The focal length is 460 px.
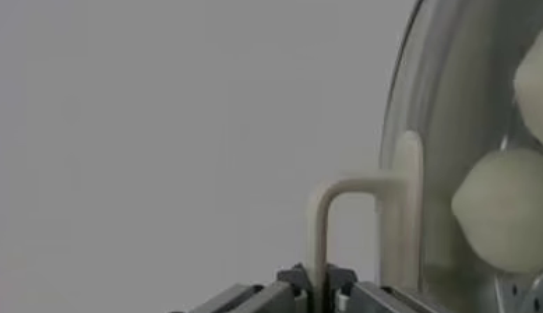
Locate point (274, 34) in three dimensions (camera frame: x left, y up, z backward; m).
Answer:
(-0.004, 0.141, -0.532)

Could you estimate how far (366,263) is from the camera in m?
0.526

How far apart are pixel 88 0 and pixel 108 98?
0.112m

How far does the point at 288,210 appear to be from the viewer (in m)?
0.525

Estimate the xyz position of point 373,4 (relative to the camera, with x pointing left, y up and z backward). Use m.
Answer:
(-0.120, 0.177, -0.532)

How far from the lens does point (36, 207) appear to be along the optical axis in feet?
1.741

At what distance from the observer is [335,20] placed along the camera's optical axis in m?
0.532

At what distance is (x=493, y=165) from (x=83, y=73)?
44.5cm

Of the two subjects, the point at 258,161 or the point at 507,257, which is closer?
the point at 507,257

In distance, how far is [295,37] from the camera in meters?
0.531

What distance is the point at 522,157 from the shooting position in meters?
0.268

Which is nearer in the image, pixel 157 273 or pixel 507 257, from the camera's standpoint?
pixel 507 257

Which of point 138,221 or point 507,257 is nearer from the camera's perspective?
point 507,257

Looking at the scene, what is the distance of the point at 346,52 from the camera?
53.1cm

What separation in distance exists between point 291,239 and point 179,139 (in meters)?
0.171

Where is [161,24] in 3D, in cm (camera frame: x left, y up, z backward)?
(12.5, 15.0, -53.2)

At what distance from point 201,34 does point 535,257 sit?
1.351ft

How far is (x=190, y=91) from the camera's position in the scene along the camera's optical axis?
53.1cm

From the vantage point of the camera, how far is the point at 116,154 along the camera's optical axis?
0.530 meters

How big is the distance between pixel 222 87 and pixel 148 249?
0.201 m

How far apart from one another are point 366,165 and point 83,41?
0.352 meters
